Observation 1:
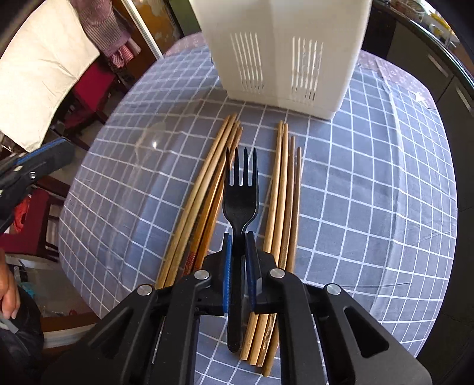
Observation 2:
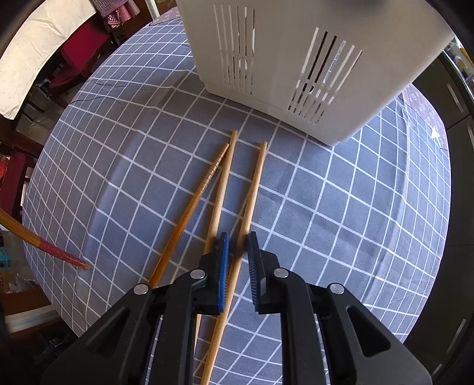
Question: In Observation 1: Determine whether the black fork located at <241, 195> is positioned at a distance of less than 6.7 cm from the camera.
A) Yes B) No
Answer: B) No

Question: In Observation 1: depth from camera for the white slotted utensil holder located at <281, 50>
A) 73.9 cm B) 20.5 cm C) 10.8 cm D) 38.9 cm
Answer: C) 10.8 cm

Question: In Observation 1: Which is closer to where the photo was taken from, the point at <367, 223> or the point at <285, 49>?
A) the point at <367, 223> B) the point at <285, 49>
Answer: B) the point at <285, 49>

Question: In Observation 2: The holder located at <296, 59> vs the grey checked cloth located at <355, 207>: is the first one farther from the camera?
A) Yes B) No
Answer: B) No

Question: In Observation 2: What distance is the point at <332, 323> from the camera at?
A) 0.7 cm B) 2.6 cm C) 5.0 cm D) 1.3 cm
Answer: C) 5.0 cm

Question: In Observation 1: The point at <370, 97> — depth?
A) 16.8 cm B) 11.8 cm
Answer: A) 16.8 cm

